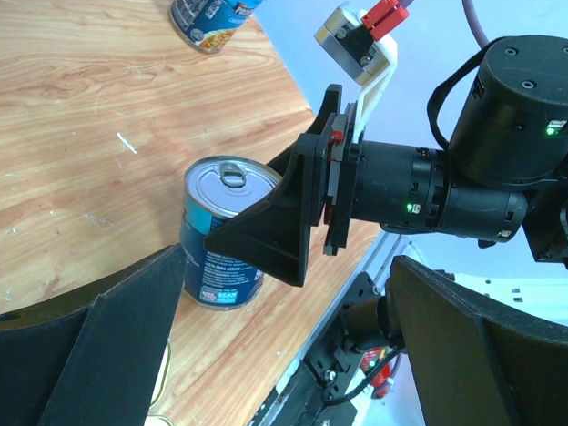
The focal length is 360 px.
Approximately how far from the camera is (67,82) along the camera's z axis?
0.34 meters

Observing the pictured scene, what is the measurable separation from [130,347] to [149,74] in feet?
1.27

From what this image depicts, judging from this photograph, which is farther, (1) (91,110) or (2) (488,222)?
(1) (91,110)

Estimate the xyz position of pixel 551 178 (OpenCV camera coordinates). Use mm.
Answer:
(152, -19, 198)

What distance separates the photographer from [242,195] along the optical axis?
270 mm

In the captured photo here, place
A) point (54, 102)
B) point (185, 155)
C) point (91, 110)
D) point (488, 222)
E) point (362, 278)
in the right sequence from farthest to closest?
point (362, 278), point (185, 155), point (91, 110), point (54, 102), point (488, 222)

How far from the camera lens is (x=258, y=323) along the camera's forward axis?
1.279ft

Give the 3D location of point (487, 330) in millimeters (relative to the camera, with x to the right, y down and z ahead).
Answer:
(44, 26, 76)

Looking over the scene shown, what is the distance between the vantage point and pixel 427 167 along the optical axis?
22.1 cm

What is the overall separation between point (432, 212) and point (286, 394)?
266mm

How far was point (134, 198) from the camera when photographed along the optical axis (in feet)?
1.12

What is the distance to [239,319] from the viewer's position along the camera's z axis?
14.74 inches

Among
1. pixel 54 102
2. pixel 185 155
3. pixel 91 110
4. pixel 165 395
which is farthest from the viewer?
pixel 185 155

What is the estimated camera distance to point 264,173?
0.972 feet

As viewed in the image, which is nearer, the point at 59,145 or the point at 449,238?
the point at 59,145

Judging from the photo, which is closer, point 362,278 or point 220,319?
point 220,319

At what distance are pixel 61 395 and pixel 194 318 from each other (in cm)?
27.7

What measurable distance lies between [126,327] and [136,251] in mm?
243

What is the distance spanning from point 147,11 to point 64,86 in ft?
0.59

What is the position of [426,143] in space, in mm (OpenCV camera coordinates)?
(260, -127, 643)

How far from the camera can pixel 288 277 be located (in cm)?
24.1

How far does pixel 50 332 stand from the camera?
68 millimetres

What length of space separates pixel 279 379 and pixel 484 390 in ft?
1.11
